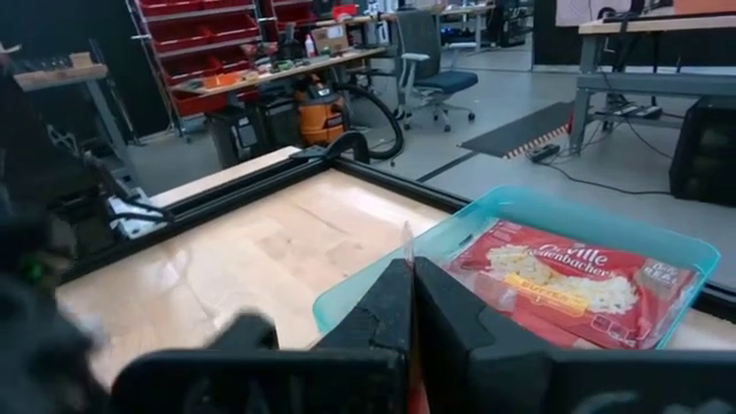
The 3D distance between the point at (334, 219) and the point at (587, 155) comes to 8.3 feet.
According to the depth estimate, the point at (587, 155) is 8.2 feet from the camera.
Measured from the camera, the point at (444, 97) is 10.9 feet away.
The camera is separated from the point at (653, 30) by 6.7 feet.
